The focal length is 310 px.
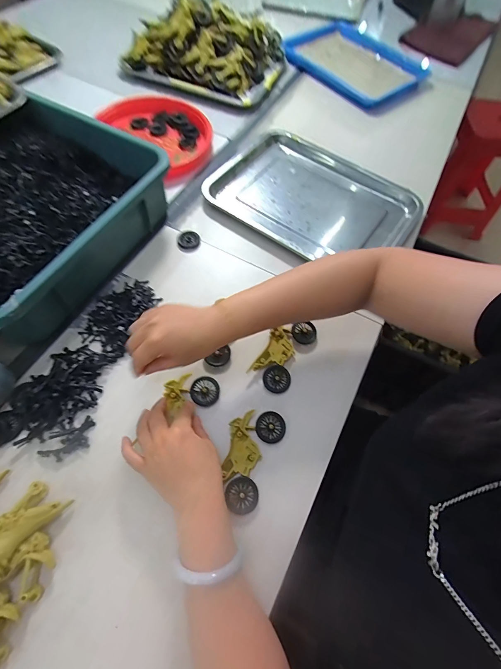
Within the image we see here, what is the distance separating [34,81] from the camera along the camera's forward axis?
703 mm

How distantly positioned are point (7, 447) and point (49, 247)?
0.903 feet

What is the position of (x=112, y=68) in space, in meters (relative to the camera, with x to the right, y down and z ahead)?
(-0.317, -0.609, 0.712)

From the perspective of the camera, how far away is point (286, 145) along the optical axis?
640 mm

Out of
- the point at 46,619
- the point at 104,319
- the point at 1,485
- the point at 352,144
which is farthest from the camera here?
the point at 352,144

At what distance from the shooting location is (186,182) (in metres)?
0.60

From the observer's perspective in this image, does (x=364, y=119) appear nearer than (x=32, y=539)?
No

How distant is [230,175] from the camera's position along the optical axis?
583mm

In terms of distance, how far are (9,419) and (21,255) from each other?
0.22 meters

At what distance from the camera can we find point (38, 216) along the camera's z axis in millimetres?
485

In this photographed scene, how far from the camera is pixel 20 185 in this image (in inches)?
19.11

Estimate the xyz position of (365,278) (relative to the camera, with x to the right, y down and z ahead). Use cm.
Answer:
(13.0, -6.3, 35.2)

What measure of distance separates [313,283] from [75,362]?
32.3cm

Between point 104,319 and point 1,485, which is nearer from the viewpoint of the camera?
point 1,485

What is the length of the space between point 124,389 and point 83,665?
0.27 metres

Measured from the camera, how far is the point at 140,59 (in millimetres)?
679

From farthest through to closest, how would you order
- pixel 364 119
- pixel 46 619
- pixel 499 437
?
pixel 364 119
pixel 46 619
pixel 499 437

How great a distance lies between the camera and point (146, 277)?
0.49 m

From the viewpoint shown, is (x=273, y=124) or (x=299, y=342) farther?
(x=273, y=124)

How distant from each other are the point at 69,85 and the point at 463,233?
1.75 metres

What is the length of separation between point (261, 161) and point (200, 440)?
1.800 feet

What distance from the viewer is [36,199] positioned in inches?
19.10

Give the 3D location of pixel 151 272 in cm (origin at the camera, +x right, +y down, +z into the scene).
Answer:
(-15.8, -10.0, 49.8)
